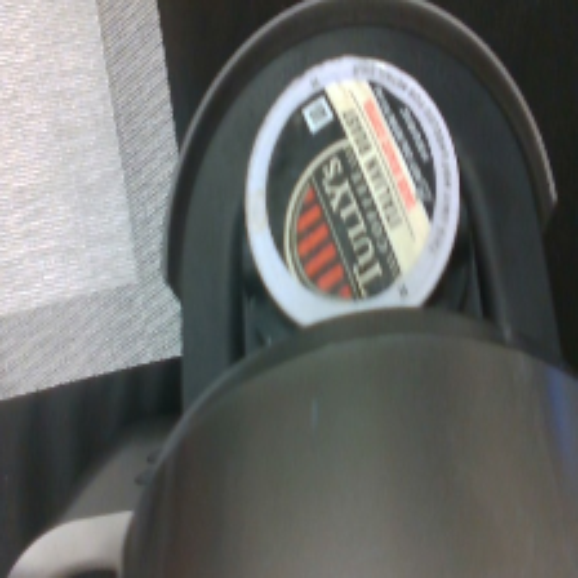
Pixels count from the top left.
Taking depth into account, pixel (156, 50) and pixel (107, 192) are 76 mm apart.
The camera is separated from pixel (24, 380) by 474 mm.
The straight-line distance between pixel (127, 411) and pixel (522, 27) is 327 mm.
